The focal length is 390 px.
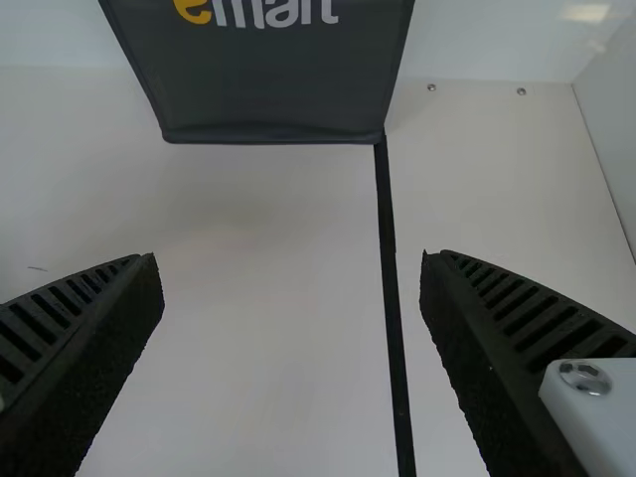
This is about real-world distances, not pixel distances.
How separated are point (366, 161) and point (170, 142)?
0.265 m

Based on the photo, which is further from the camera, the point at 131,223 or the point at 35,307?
the point at 131,223

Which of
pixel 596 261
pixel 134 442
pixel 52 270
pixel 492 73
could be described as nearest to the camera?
pixel 134 442

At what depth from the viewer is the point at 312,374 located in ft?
1.339

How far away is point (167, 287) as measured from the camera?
44.0 centimetres

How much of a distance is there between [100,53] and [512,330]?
25.80 inches

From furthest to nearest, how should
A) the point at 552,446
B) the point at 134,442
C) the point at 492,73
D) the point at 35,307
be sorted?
the point at 492,73 > the point at 134,442 > the point at 35,307 > the point at 552,446

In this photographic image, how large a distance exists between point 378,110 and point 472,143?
15.8cm

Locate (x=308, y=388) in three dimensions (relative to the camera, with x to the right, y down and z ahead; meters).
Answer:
(-0.011, 0.155, 0.402)

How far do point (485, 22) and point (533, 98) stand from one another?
5.92 inches

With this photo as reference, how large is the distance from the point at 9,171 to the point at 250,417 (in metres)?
0.436

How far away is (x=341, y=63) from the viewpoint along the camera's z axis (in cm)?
41.1

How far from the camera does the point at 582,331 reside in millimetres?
76

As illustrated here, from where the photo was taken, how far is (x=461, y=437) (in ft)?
1.276

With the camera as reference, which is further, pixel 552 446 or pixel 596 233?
pixel 596 233

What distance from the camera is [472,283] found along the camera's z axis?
98mm

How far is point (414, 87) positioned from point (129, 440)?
577mm

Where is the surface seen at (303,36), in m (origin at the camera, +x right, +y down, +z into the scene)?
(-0.015, -0.195, 0.376)

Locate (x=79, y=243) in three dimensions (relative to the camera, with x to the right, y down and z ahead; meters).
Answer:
(-0.283, 0.007, 0.457)

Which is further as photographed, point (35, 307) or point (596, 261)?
point (596, 261)

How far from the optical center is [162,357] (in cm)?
40.8

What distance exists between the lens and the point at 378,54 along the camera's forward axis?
0.404m

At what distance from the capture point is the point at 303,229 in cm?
47.9
